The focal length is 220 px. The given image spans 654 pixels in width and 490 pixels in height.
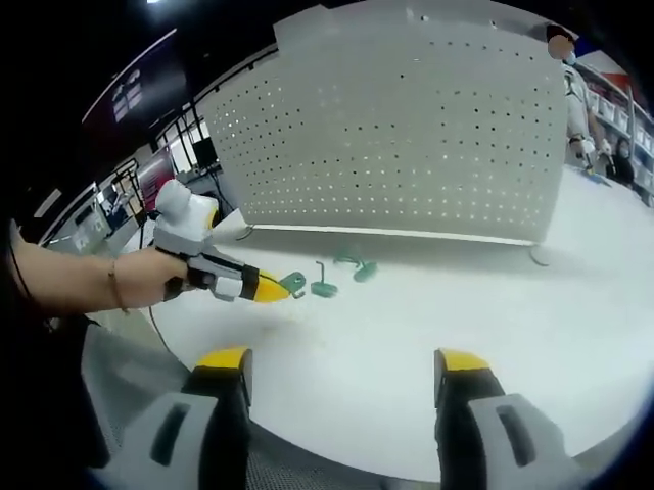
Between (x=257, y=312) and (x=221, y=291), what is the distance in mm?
124

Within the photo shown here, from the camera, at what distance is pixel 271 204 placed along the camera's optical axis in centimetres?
48.3

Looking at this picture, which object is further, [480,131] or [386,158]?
[386,158]

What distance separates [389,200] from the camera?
36.7cm

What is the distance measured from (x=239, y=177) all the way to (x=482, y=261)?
542 millimetres

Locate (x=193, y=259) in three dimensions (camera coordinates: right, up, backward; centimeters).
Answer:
(-15.6, -1.0, -19.3)

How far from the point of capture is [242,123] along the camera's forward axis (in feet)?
1.180

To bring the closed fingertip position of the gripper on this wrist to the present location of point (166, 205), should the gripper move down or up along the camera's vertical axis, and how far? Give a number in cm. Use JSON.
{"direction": "up", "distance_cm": 10.2}

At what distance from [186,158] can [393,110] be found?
5712mm

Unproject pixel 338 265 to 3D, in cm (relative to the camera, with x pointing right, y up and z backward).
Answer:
(-0.2, -2.6, -37.3)

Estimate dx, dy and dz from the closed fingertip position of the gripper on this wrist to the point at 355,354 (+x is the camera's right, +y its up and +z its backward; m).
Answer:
(0.007, -0.070, -0.111)

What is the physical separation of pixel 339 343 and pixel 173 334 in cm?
33.5

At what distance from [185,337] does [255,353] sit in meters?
0.171

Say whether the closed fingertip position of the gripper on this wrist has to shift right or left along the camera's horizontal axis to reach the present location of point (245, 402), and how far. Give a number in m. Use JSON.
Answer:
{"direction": "left", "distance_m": 0.054}

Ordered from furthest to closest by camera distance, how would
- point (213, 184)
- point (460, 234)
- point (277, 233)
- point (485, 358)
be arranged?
point (213, 184) > point (277, 233) > point (460, 234) > point (485, 358)

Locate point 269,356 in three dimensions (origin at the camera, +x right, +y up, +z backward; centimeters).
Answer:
(-9.5, -14.2, -25.5)

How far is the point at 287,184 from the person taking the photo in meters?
0.426

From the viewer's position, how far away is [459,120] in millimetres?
234

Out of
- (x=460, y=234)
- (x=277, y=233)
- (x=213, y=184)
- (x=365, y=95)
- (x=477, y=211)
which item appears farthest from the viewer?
(x=213, y=184)

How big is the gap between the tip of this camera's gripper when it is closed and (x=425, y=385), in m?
0.135

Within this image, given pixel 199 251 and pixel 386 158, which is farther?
pixel 386 158

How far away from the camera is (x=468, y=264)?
30.6cm

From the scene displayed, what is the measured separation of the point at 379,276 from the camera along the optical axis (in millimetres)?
333

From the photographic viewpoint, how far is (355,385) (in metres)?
0.207

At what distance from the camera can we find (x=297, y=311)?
0.309 metres

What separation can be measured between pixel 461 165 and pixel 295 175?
0.991 feet

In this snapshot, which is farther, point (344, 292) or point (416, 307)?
point (344, 292)
